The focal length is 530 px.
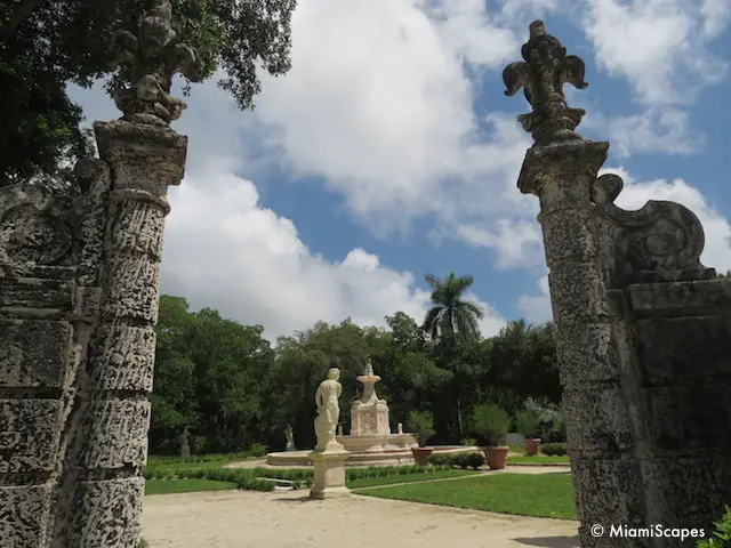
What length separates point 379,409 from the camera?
24.4 meters

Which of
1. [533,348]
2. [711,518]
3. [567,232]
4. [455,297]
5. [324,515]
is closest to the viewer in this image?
[711,518]

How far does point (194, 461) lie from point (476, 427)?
14.4 m

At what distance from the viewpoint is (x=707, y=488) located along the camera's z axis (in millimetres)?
3660

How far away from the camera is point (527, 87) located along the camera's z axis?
4902 mm

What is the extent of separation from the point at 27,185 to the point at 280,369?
109ft

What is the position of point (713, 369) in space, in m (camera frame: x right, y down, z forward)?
(2.53, 0.69, 3.86)

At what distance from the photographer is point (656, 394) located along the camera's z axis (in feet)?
12.6

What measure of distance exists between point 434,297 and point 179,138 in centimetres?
3583

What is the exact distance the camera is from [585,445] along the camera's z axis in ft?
12.7

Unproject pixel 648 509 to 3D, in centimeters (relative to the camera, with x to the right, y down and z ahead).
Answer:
(197, 165, 370)

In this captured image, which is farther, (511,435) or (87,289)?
(511,435)

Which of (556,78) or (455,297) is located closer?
(556,78)

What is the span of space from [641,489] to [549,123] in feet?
9.79

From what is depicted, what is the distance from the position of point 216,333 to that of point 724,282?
3656cm

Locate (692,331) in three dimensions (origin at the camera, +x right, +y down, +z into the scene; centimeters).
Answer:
(244, 43, 395)

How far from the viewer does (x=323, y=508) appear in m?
10.4

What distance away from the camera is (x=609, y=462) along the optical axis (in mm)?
3785

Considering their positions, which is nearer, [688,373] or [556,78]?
[688,373]

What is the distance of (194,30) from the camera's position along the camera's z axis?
7.99 metres

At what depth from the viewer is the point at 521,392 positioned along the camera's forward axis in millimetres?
33531

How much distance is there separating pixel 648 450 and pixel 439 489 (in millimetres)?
9397

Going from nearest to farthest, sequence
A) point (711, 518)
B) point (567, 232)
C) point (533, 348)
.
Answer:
point (711, 518) < point (567, 232) < point (533, 348)
